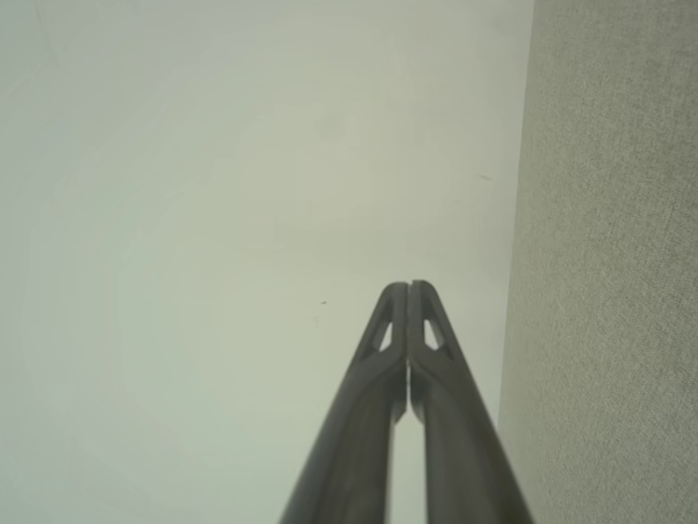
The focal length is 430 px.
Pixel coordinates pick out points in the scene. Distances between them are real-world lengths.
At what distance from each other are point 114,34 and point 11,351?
1.042 ft

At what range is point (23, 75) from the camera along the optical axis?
0.38 meters

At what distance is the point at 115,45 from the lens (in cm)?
36.5

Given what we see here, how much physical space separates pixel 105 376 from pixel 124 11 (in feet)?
1.07

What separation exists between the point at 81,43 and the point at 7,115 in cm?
8.9

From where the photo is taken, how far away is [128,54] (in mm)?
367

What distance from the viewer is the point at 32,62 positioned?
37.7 cm

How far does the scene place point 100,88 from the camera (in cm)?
37.8

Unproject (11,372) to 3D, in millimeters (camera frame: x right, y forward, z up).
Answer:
(-329, 474, -110)

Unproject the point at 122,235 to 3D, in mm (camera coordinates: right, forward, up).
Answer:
(-193, 413, 22)

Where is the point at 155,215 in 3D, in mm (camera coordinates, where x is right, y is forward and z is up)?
(-164, 410, 40)

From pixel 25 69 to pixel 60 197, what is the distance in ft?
0.33

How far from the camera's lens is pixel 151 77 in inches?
14.74

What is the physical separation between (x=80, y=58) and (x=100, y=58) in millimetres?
16

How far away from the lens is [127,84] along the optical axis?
1.234 feet

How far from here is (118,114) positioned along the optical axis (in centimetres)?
38.4

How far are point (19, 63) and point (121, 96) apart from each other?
79mm

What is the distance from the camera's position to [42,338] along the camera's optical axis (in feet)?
1.49
